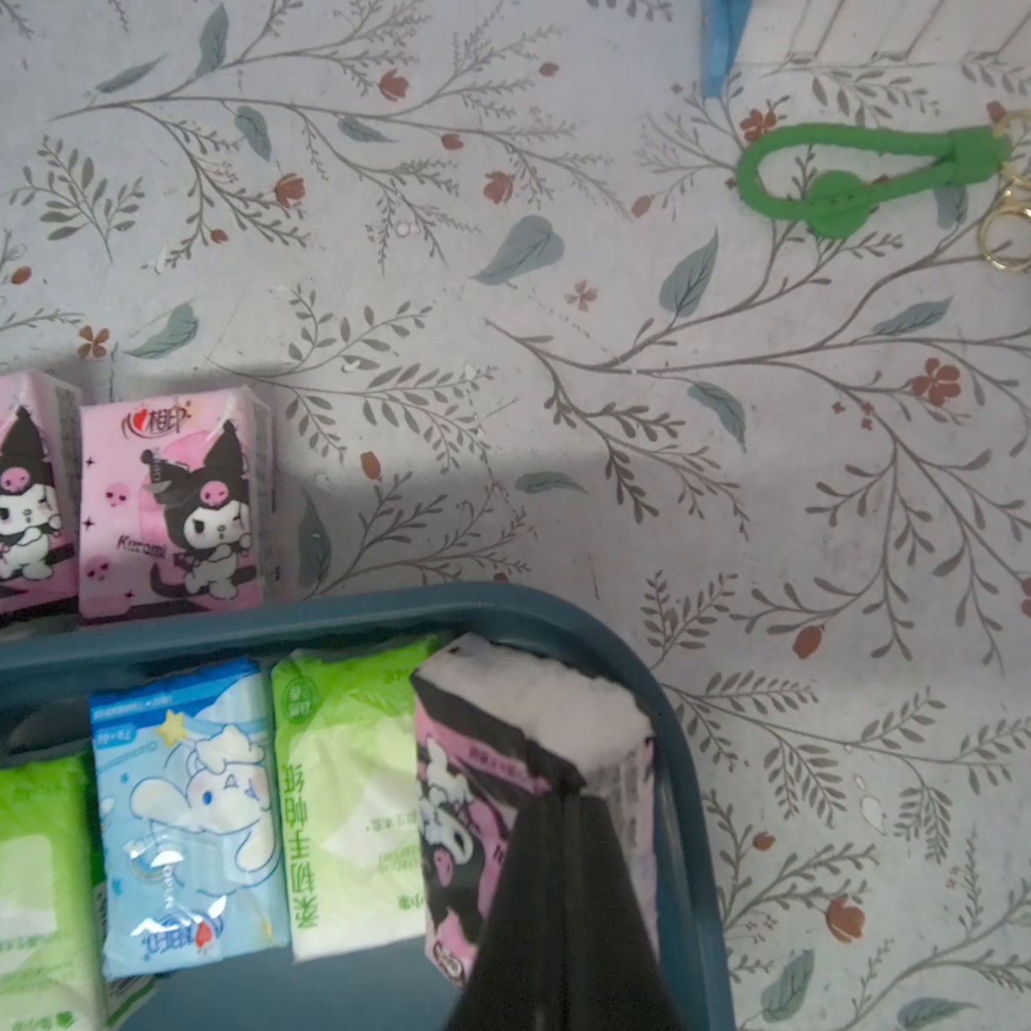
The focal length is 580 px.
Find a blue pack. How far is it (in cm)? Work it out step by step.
Location: (182, 735)
Edge pixels: (100, 825), (278, 810)
Apparent size = √((278 − 100)² + (825 − 810)²) = 179 px
Physical size ≈ 5.0 cm
Depth = focal length × physical size / apparent size = 580 × 5.0 / 179 = 16.2 cm
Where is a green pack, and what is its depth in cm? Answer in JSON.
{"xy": [342, 696], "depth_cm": 15.3}
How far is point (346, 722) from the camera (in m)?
0.153
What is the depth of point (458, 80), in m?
0.217
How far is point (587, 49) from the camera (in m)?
0.216
